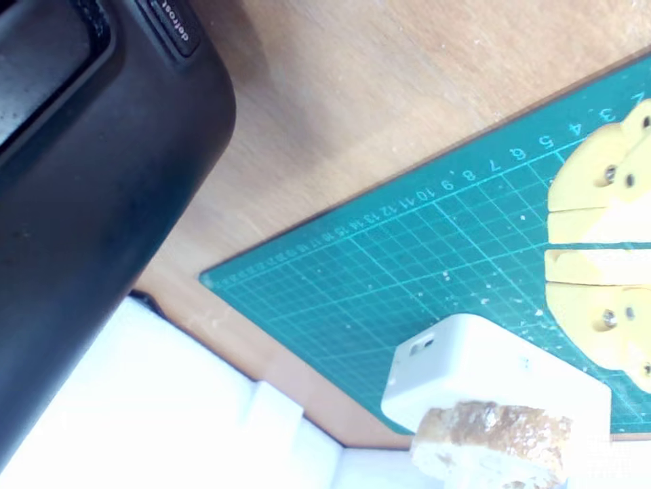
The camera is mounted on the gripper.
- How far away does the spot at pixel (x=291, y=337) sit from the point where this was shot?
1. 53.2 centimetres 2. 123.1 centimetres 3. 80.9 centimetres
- 1. 53.2 centimetres
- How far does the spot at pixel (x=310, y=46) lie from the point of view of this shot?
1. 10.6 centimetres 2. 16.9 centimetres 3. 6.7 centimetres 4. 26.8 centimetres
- 4. 26.8 centimetres
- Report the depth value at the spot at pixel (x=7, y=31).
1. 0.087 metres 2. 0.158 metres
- 2. 0.158 metres
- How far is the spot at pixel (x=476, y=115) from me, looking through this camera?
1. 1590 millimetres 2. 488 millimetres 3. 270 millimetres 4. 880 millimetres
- 3. 270 millimetres
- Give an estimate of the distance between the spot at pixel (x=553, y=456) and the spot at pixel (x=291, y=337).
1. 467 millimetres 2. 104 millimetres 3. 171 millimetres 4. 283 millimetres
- 4. 283 millimetres
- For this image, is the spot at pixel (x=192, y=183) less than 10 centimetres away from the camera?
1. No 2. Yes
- 1. No
